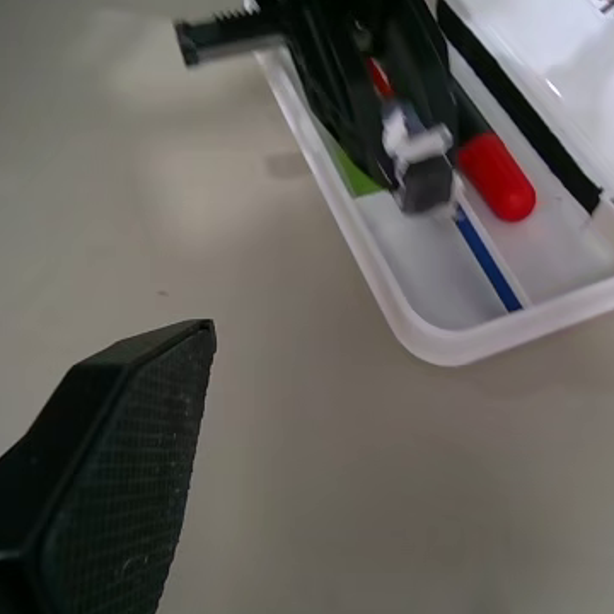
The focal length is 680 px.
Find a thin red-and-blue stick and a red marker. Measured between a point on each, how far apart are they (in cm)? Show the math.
Thin red-and-blue stick: pixel (486, 265), depth: about 23.0 cm
Red marker: pixel (498, 185), depth: about 24.5 cm
Difference in the image plane: about 3.0 cm
Depth difference = 24.5 - 23.0 = 1.5 cm
Total distance = sqrt(difference in the image plane^2 + depth difference^2) = sqrt(3.0^2 + 1.5^2) = 3.4 cm
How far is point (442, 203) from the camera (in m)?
0.198
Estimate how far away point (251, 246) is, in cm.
23.5
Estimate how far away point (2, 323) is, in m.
0.217
